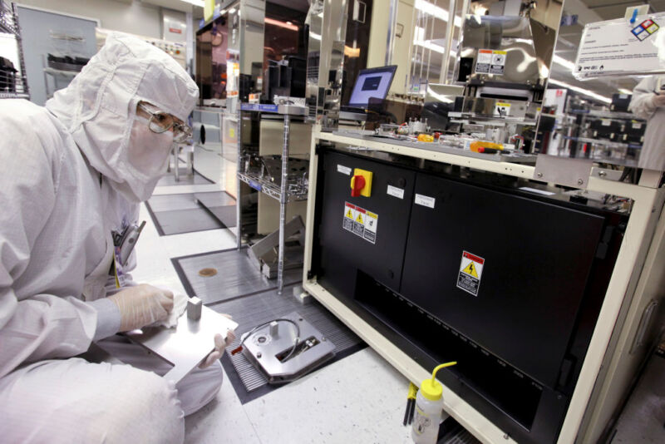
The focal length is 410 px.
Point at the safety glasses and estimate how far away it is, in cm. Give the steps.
Location: (166, 124)
Edge pixels: (139, 107), (189, 137)
Span in pixels = sqrt((189 - 139)^2 + (137 - 107)^2) = 58 px
Real span: about 14.4 cm
Distance from the camera = focal length * real span / span in pixels = 410 * 14.4 / 58 = 101.8 cm
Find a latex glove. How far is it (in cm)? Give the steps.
Location: (142, 306)
Edge pixels: (120, 310), (172, 299)
Span in pixels = sqrt((172 - 120)^2 + (310 - 299)^2) = 53 px
Real span: about 13.9 cm
Distance from the camera = focal length * real span / span in pixels = 410 * 13.9 / 53 = 107.5 cm
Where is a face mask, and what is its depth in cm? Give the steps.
Location: (148, 149)
Edge pixels: (139, 115), (156, 177)
Span in pixels = sqrt((156 - 139)^2 + (177 - 115)^2) = 64 px
Real span: about 16.0 cm
Distance from the camera = focal length * real span / span in pixels = 410 * 16.0 / 64 = 102.5 cm
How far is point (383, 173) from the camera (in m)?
1.43
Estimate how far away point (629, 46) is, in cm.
77.3
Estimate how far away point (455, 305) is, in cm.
124.3
